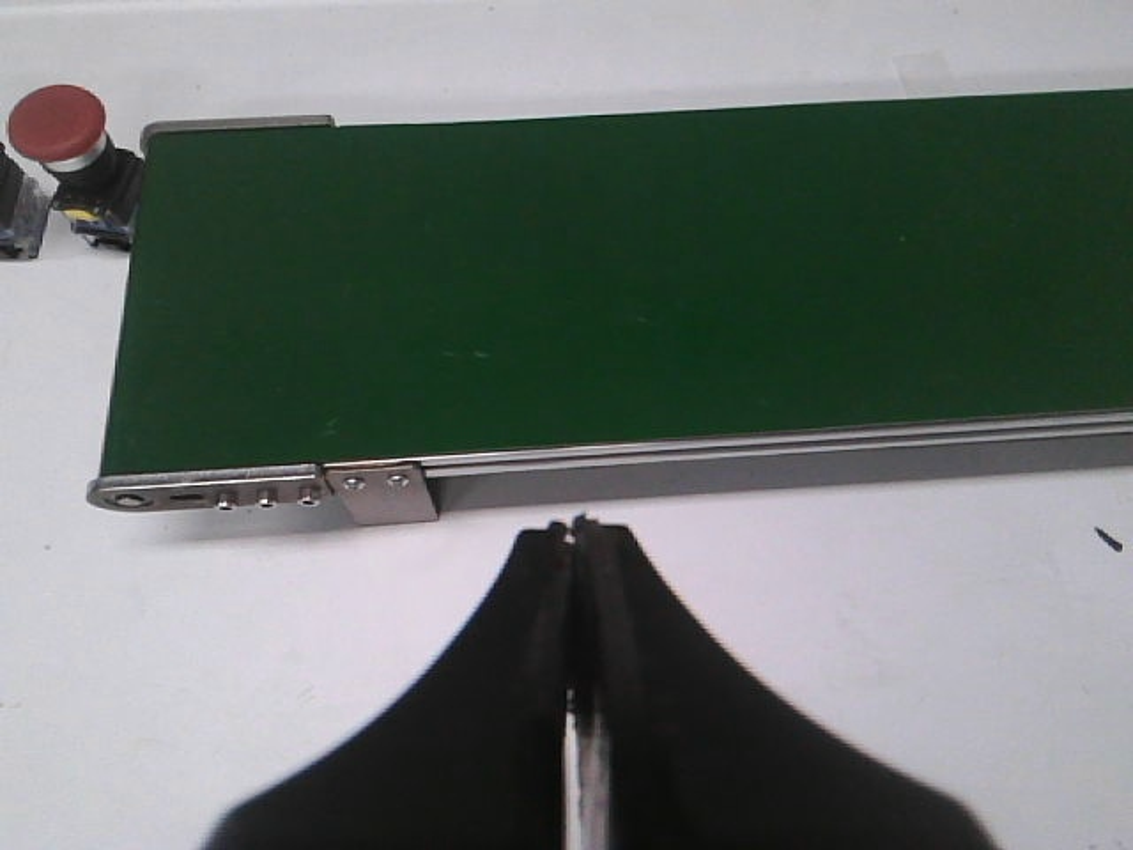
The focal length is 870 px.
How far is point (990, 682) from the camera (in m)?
0.348
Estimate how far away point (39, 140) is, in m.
0.353
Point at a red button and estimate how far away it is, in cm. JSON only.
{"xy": [57, 123], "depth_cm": 35.7}
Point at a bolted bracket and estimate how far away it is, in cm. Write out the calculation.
Position in the image: (383, 494)
Opposite edges: (335, 493), (429, 493)
Size in pixels = 429 - 335 = 94 px
Actual size ≈ 3.5 cm
Depth = focal length × actual size / size in pixels = 870 × 3.5 / 94 = 32.4 cm
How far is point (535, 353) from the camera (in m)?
0.326
